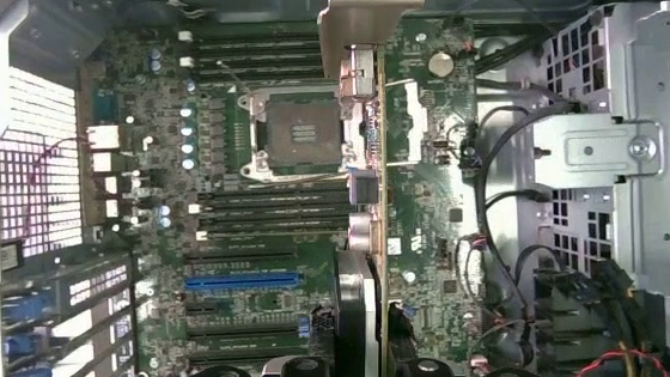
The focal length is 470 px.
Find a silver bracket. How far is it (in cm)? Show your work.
Location: (584, 150)
Edges: (536, 152), (661, 148)
Span in pixels = sqrt((661 - 536)^2 + (152 - 148)^2) = 125 px
True span: about 8.6 cm
Distance = focal length * true span / span in pixels = 470 * 8.6 / 125 = 32.3 cm
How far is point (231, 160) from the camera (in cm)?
37.9
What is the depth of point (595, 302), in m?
0.303
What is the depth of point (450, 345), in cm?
38.6
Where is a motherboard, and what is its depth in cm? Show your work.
Location: (231, 147)
Edges: (101, 208), (462, 196)
Span in pixels = sqrt((462 - 101)^2 + (208 - 196)^2) = 361 px
True span: about 28.6 cm
Distance = focal length * true span / span in pixels = 470 * 28.6 / 361 = 37.2 cm
